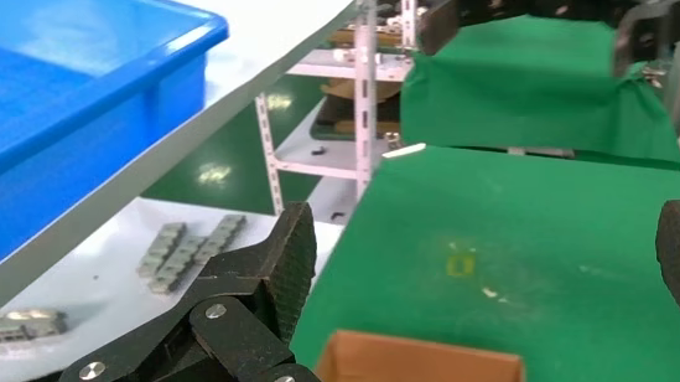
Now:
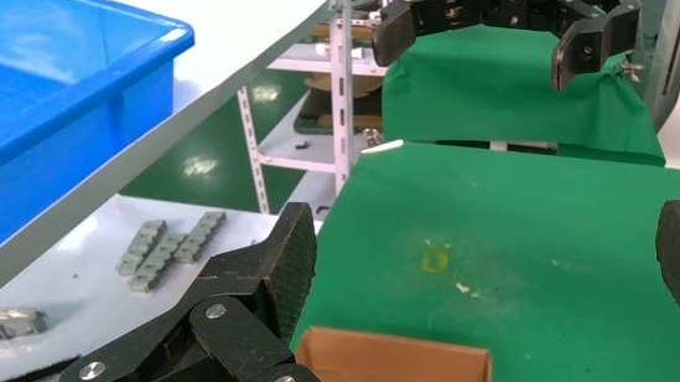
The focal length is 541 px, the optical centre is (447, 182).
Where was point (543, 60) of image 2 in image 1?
[563, 66]
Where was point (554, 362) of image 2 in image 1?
[586, 370]
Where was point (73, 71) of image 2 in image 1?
[105, 64]
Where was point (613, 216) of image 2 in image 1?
[641, 222]
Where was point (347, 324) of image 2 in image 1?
[372, 328]
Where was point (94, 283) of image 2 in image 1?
[114, 284]
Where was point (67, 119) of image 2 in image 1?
[103, 107]
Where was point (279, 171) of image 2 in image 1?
[295, 177]
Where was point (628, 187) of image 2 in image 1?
[655, 193]
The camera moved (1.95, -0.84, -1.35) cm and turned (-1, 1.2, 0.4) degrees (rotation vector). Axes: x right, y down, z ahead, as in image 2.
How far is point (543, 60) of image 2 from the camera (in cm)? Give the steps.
In image 1: (563, 66)
Lens distortion: small
Corrected for the turn = (563, 66) rotated by (1, -1.2, -0.4) degrees = (551, 56)
Shift in x = 551 - 543 = 8 px, too small to triangulate
Depth: about 140.5 cm
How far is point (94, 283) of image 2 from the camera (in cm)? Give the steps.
In image 1: (114, 284)
Lens distortion: small
Corrected for the turn = (114, 284) rotated by (1, -1.2, -0.4) degrees = (100, 278)
Shift in x = 100 - 94 = 6 px, too small to triangulate
Depth: about 77.5 cm
